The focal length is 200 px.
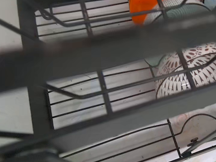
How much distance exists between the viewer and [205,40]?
5.6 centimetres

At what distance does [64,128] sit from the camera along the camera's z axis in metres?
0.068

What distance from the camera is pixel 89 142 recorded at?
0.079 meters

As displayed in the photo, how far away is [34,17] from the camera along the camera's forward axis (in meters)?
0.370

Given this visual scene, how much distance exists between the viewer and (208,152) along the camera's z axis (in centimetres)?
26.8

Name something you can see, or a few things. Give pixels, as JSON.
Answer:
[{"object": "dish rack", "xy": [36, 88]}]
